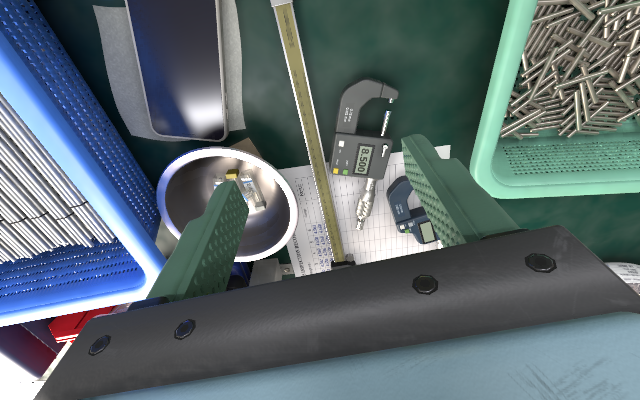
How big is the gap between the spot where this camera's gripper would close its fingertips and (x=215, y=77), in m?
0.193

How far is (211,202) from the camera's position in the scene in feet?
0.450

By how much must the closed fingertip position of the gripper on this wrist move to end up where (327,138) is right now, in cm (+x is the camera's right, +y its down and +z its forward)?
(0.8, -5.5, 17.8)

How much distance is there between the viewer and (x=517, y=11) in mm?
209

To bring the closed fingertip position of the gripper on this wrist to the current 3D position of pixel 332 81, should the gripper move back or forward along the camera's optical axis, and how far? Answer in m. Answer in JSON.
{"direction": "forward", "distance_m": 0.145}

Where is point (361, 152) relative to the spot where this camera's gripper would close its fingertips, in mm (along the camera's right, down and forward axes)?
(43, -37, 163)

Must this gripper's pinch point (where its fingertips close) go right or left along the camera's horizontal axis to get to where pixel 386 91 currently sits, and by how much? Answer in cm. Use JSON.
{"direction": "right", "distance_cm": 6.3}

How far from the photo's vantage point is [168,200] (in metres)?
0.316

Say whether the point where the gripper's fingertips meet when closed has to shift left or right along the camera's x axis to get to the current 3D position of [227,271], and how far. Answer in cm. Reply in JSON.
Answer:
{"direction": "left", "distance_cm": 3.7}

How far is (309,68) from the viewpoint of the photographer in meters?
0.291

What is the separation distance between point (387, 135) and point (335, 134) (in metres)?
0.056

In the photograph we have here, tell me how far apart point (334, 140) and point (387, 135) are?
0.186 feet

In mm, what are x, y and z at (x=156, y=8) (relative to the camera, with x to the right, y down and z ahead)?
(-136, -160, 253)

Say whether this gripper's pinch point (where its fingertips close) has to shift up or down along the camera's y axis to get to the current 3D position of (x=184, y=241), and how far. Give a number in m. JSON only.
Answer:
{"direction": "down", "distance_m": 0.028}

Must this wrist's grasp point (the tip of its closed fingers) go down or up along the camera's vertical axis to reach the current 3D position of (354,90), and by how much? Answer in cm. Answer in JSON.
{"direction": "up", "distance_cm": 9.1}

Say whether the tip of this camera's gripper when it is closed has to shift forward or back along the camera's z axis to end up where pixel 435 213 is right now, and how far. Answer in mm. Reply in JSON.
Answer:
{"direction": "back", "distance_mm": 46}

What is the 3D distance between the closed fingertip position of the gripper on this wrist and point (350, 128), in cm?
16.8

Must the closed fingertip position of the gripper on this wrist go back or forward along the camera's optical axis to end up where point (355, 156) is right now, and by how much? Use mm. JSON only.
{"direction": "forward", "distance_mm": 165}

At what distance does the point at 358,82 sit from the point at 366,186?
0.115m

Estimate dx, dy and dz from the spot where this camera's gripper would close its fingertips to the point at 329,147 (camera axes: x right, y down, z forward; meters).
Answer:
(0.010, -0.046, 0.184)
